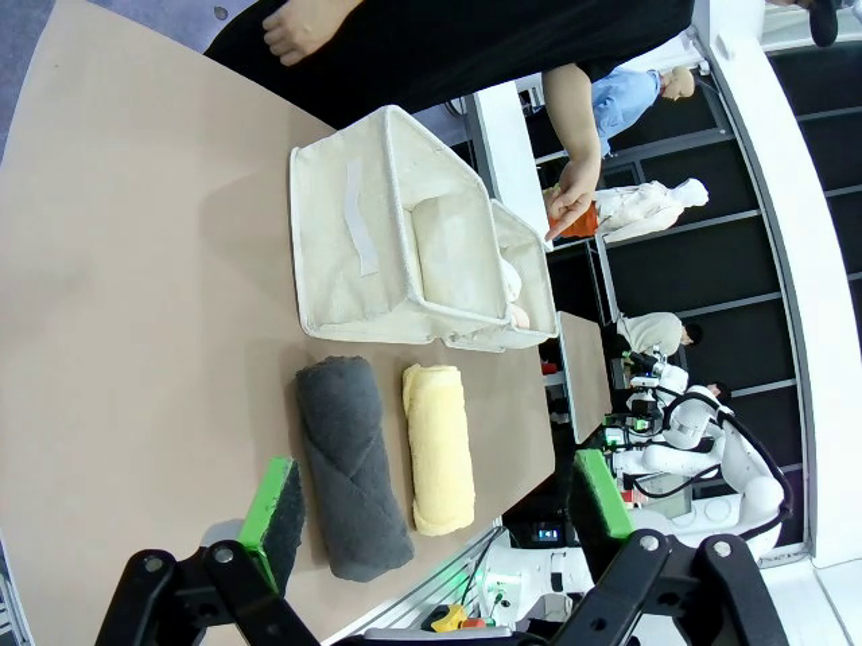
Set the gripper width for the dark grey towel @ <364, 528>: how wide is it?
71 mm
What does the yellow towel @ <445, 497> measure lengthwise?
207 mm
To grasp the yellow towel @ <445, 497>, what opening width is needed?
73 mm
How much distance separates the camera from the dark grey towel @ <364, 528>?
409 mm
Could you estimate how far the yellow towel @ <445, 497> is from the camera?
570 mm
